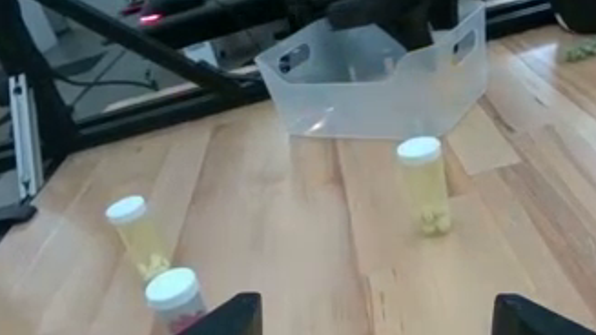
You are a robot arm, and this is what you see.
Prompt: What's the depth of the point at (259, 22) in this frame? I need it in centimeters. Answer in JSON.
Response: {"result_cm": 111.2}

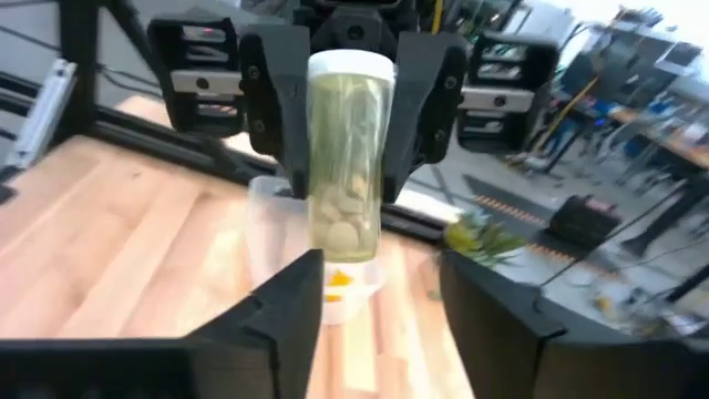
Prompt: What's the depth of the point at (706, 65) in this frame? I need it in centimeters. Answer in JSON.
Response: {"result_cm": 409.2}

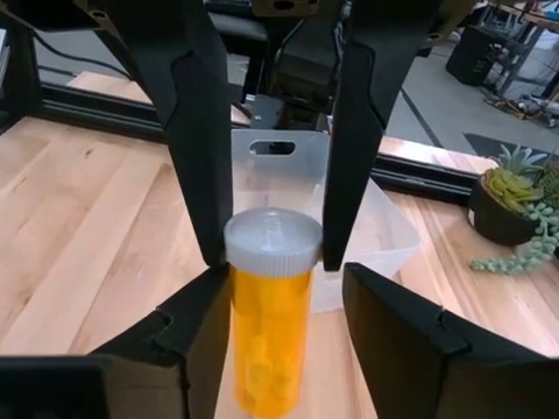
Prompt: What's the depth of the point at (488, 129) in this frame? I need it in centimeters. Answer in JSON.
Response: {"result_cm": 339.0}

